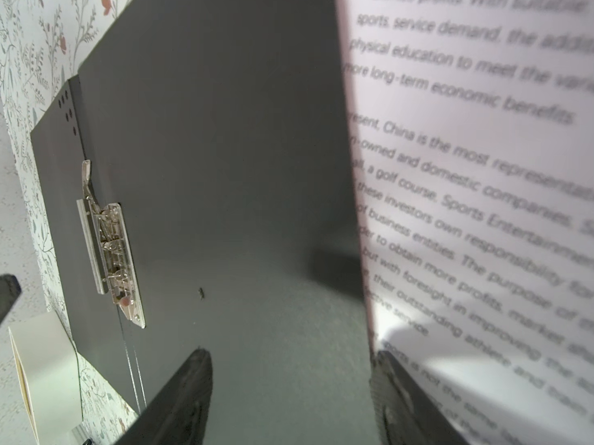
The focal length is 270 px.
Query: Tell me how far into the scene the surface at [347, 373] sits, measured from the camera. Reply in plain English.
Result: The depth of the surface at [347, 373] is 0.109 m.
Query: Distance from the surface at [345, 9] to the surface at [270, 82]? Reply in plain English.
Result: The surface at [270, 82] and the surface at [345, 9] are 0.035 m apart.
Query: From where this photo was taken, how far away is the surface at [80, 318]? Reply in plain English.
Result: The distance between the camera and the surface at [80, 318] comes out to 0.367 m.
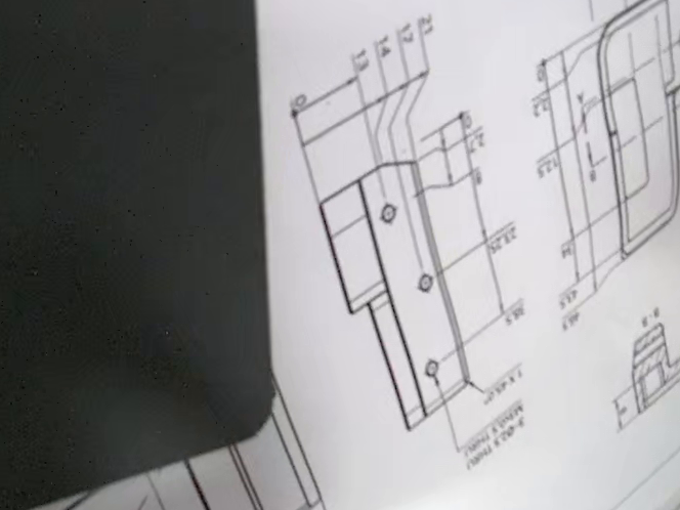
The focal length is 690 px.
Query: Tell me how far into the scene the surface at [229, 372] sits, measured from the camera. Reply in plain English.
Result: The depth of the surface at [229, 372] is 0.109 m.
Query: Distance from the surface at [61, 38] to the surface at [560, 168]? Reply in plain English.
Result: The surface at [560, 168] and the surface at [61, 38] are 0.103 m apart.
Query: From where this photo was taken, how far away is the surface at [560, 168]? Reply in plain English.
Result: The distance between the camera and the surface at [560, 168] comes out to 0.154 m.
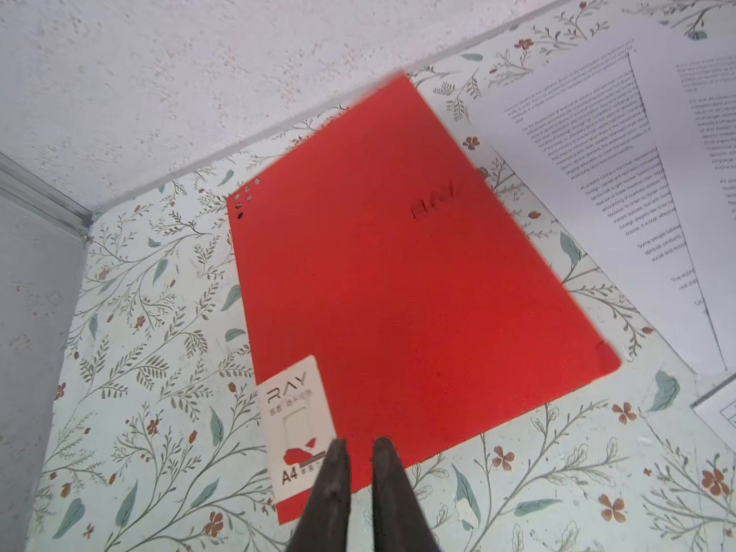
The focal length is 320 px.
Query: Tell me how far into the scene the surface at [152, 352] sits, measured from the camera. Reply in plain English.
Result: The depth of the surface at [152, 352] is 0.334 m.
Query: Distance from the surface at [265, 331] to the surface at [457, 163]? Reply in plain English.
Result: The surface at [457, 163] and the surface at [265, 331] are 0.216 m apart.
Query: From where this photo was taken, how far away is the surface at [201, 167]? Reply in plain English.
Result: The distance between the camera and the surface at [201, 167] comes out to 0.437 m.
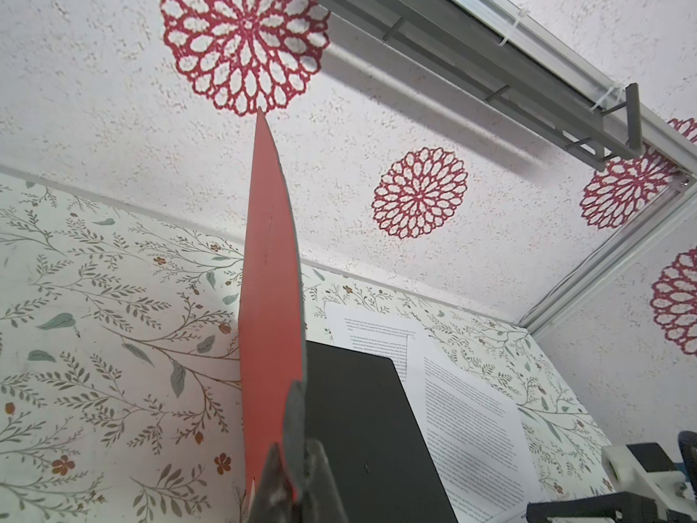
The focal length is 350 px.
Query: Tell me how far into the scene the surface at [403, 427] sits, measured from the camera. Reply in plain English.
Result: The depth of the surface at [403, 427] is 0.439 m.
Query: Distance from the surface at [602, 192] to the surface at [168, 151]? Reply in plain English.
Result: The surface at [168, 151] and the surface at [602, 192] are 0.775 m apart.
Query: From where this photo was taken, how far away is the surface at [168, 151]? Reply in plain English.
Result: The distance between the camera and the surface at [168, 151] comes out to 0.481 m.
